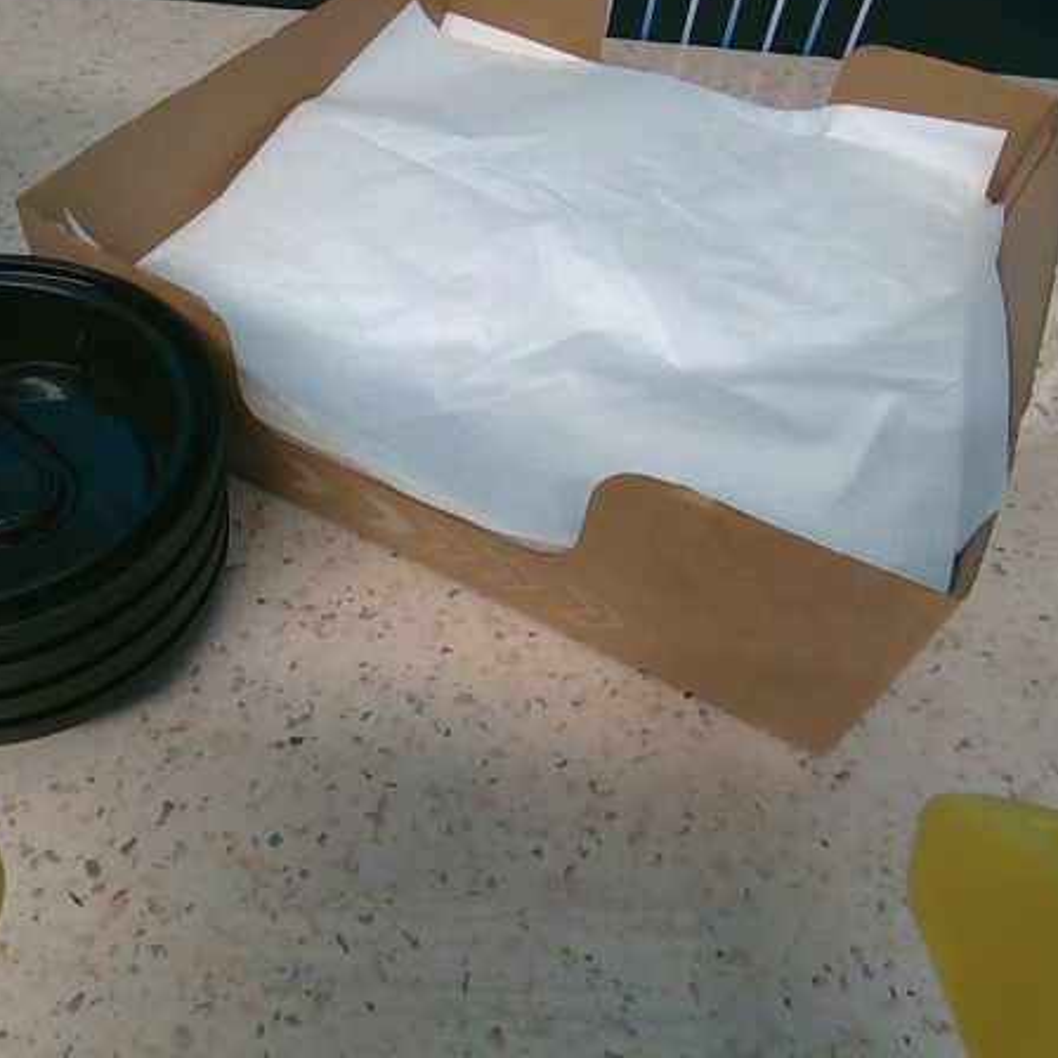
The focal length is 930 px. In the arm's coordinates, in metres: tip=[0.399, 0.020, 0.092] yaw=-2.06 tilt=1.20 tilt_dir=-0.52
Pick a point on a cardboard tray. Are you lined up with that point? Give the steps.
Cardboard tray: pixel (719, 598)
Where the gripper would land if it went straight down: (412, 1036)
Gap right in the image ≈ 0.054 m
Gap up in the image ≈ 0.065 m
Image right, in the arm's axes = (cos(yaw), sin(yaw)) = (cos(-2.06), sin(-2.06)) = (-0.470, -0.883)
Image up, in the arm's axes = (-sin(yaw), cos(yaw)) = (0.883, -0.470)
Move = gap right × image right + gap up × image up = 0.054 × (-0.470, -0.883) + 0.065 × (0.883, -0.470) = (0.032, -0.078) m
Target = tip + move = (0.399, 0.020) + (0.032, -0.078) = (0.431, -0.058) m
Length of the move = √(0.032² + (-0.078)²) = 0.084 m
Lined up (within 0.02 m)? 0.084 ≥ 0.02, so no
